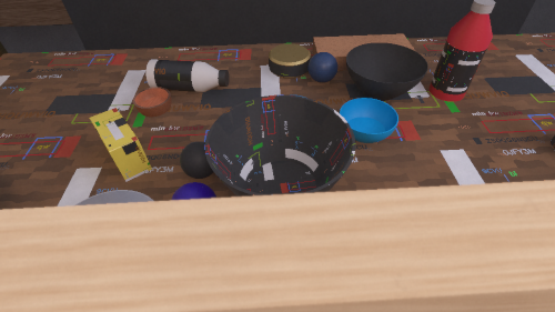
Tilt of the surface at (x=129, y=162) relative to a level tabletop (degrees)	90
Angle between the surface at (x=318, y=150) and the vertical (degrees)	24
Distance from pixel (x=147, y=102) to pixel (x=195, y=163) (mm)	232
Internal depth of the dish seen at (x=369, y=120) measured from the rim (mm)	29
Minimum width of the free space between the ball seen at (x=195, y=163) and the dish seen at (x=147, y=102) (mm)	136
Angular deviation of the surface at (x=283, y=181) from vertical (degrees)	90
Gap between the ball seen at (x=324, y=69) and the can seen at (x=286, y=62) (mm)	8
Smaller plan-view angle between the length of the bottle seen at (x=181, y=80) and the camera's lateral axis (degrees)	7
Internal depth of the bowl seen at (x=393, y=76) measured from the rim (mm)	63
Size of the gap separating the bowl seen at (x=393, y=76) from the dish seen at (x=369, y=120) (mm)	14
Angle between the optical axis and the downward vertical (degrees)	44
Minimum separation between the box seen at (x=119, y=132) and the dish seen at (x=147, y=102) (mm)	51
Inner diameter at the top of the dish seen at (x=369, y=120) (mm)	87
